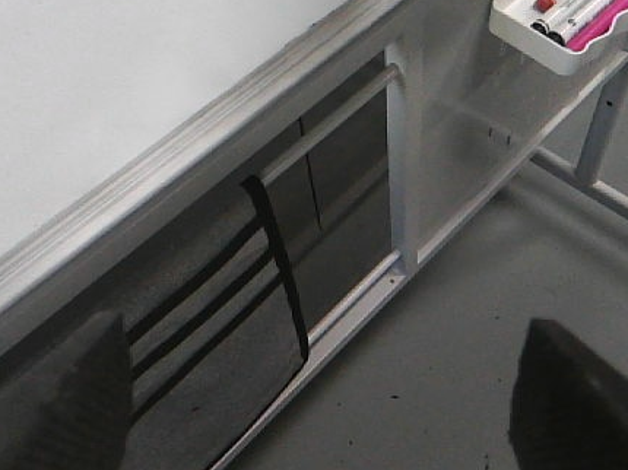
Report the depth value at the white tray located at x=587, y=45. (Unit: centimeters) Approximately 53.0 centimeters.
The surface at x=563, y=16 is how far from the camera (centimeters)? Approximately 55.3 centimeters.
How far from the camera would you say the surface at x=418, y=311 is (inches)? Approximately 47.0 inches.
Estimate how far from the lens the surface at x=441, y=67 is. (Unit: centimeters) Approximately 55.0 centimeters.
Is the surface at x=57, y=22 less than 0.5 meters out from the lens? Yes.
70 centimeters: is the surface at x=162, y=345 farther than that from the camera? No.
